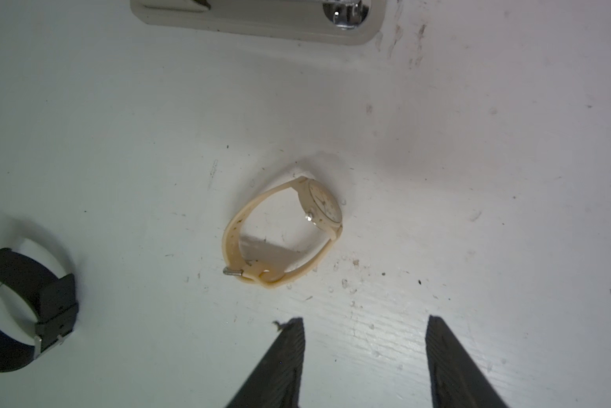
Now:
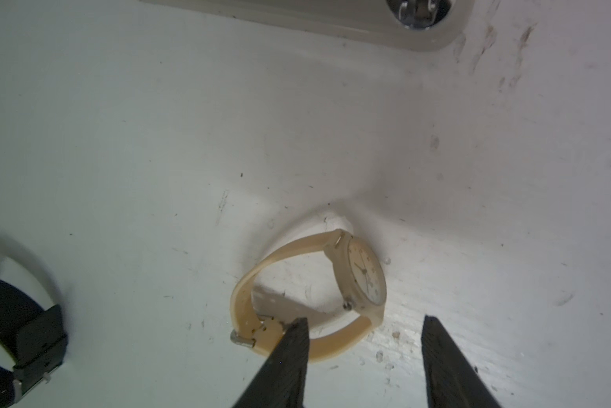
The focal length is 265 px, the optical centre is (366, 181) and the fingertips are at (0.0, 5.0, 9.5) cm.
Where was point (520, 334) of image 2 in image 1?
[448, 248]
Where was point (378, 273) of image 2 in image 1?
[336, 209]
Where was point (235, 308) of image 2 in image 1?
[225, 249]
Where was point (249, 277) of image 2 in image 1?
[235, 221]
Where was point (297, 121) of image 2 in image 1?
[267, 102]
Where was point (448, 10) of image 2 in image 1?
[366, 15]
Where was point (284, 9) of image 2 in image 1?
[254, 22]
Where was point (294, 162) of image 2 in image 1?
[267, 132]
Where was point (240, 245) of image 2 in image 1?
[227, 203]
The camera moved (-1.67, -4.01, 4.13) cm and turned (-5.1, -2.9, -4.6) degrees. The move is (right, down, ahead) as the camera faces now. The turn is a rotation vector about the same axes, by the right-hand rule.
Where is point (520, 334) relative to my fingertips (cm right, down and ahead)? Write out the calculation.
In image 1: (448, 248)
Lens distortion: small
With the camera's turn undone = (448, 248) rotated by (5.1, 2.9, 4.6) degrees = (456, 231)
Shift in y = 231 - 334 = -103 px
Pixels from centre = 231 - 181 = 50 px
Depth = (focal length · move down - pixels from centre · move ahead) / shift = (265 · (-4.01) - 50 · 4.13) / (-103) = (-1062.65 - 206.5) / (-103) = -1269.15 / (-103) = 12.3 cm
Right of the camera ≈ 7.2 cm
Down from the camera ≈ 6.6 cm
Offset = (right, down, depth) - fingertips = (7.2, 6.6, 12.3) - (0.0, 5.0, 9.5) = (7.2, 1.6, 2.8) cm
Would closing now pinch that exact spot? no
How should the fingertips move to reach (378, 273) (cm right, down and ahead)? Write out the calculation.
In image 1: (336, 209)
Lens distortion: small
With the camera's turn undone = (336, 209) rotated by (5.1, 2.9, 4.6) degrees = (348, 183)
Shift in y = 183 - 273 = -90 px
Pixels from centre = 183 - 181 = 2 px
Depth = (focal length · move down - pixels from centre · move ahead) / shift = (265 · (-4.01) - 2 · 4.13) / (-90) = (-1062.65 - 8.26) / (-90) = -1070.91 / (-90) = 11.9 cm
Right of the camera ≈ 0.6 cm
Down from the camera ≈ 3.9 cm
Offset = (right, down, depth) - fingertips = (0.6, 3.9, 11.9) - (0.0, 5.0, 9.5) = (0.6, -1.1, 2.4) cm
Would closing now pinch that exact spot? no
